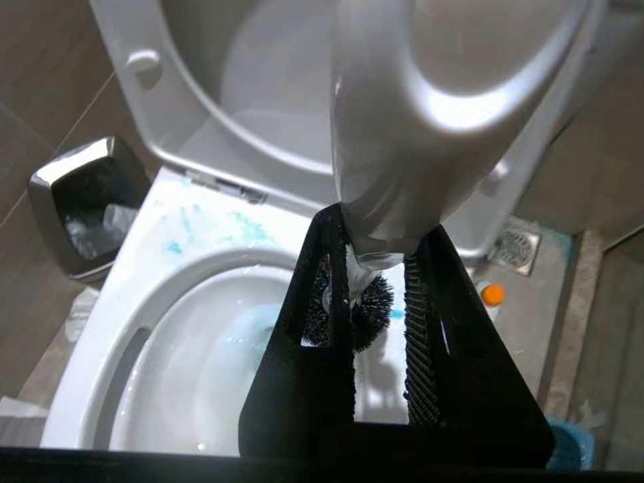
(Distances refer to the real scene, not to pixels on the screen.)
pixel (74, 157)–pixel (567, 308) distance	0.96 m.
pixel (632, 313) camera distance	0.84 m.
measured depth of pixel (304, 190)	0.47 m.
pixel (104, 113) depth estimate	0.84 m.
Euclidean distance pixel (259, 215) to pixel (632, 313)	0.78 m.
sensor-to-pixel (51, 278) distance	0.86 m.
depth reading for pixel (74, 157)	0.74 m.
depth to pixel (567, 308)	0.85 m.
